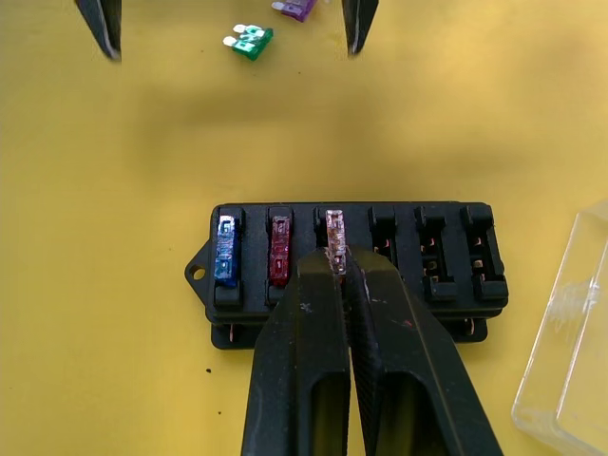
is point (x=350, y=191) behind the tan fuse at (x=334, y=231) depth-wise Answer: Yep
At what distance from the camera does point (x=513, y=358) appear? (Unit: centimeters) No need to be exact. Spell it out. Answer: Thirteen centimetres
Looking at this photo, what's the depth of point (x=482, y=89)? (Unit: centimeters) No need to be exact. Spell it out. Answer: Seventeen centimetres
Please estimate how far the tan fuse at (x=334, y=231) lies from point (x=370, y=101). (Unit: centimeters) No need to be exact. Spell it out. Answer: Eight centimetres
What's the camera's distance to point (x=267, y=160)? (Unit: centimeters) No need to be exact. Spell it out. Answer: Fifteen centimetres
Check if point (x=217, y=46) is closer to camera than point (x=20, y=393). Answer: Nope
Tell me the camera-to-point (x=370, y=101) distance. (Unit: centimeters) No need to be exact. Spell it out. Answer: Sixteen centimetres
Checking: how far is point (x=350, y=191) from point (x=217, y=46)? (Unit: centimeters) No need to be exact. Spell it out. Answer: Nine centimetres
